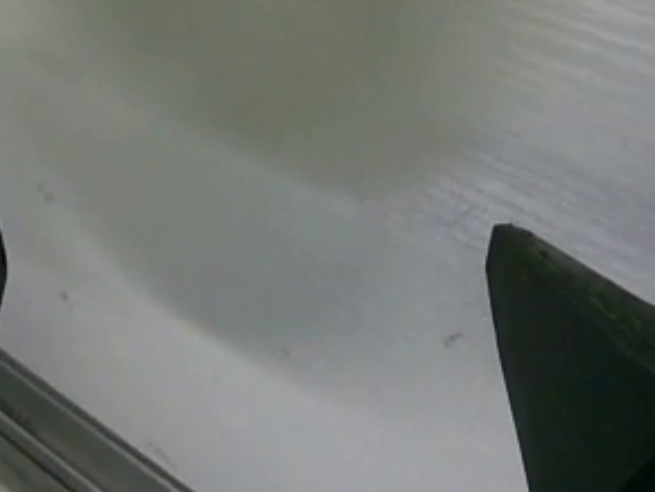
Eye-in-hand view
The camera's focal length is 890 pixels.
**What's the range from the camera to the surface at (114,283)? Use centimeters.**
Depth: 31.8 cm.

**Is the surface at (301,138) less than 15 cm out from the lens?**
no

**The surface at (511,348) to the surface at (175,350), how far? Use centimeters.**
Best guess: 19.0 cm.

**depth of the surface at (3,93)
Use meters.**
That's 0.321 m.

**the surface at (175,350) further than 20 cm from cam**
yes

